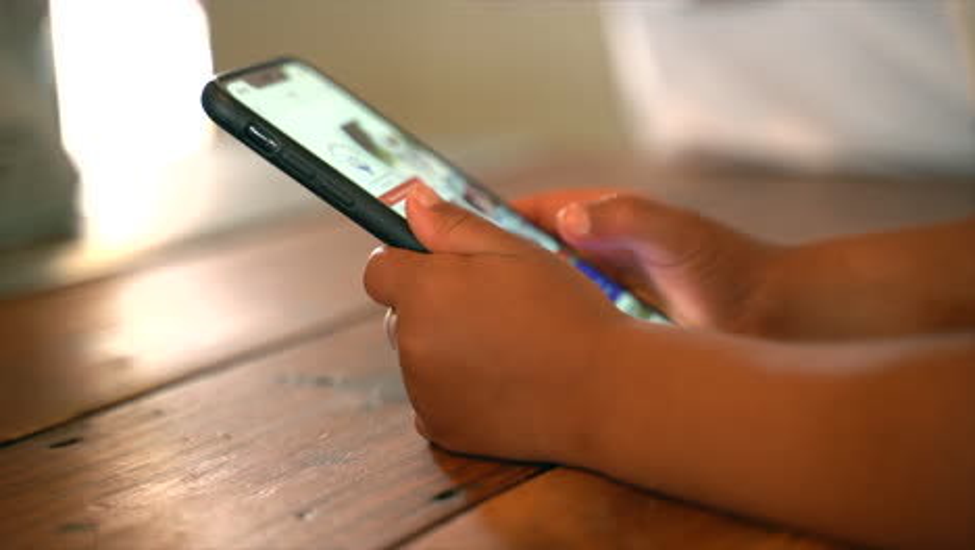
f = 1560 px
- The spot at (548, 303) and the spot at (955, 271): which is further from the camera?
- The spot at (955, 271).
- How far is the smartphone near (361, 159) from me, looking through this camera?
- 0.426 m.
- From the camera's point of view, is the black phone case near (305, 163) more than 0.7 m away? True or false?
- False.
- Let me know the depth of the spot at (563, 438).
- 0.370 m.
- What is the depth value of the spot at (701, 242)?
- 0.447 m.
